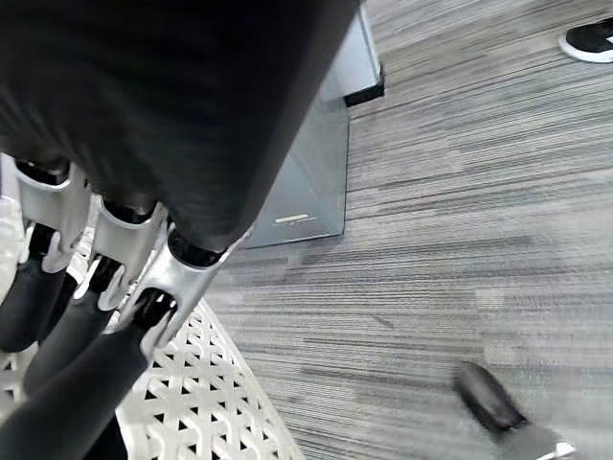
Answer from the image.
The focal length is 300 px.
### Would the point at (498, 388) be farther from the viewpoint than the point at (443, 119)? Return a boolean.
false

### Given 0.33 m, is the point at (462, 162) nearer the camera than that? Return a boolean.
false

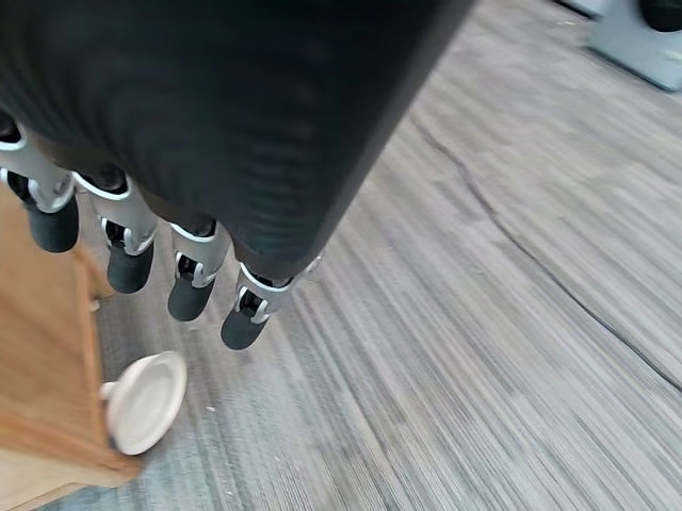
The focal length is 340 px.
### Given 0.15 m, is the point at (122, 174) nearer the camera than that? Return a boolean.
true

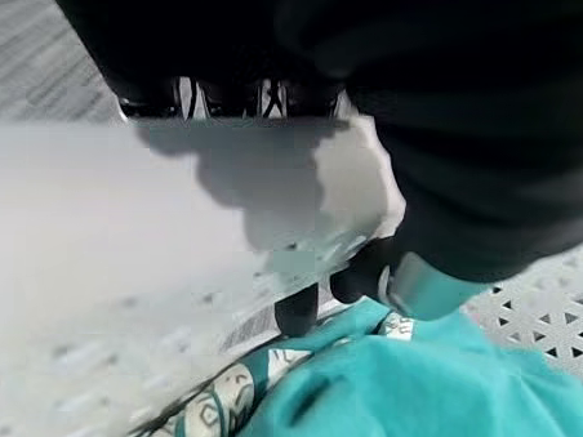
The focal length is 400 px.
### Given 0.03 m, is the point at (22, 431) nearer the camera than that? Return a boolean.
false

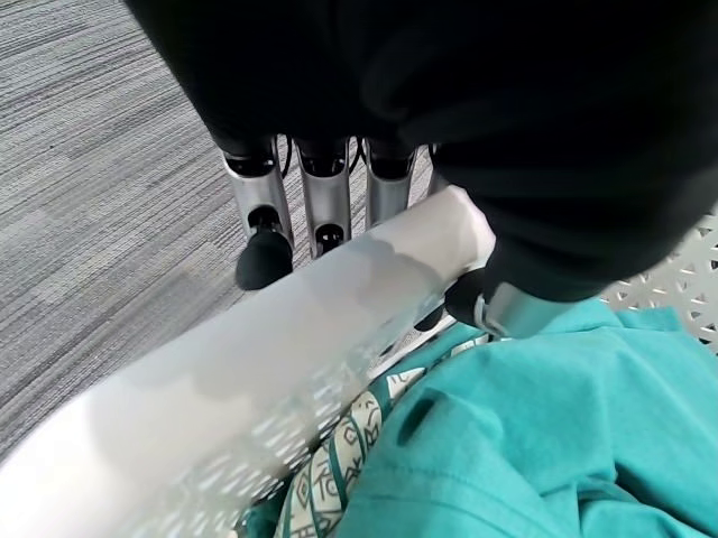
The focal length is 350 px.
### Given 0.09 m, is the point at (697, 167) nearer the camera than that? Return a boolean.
true

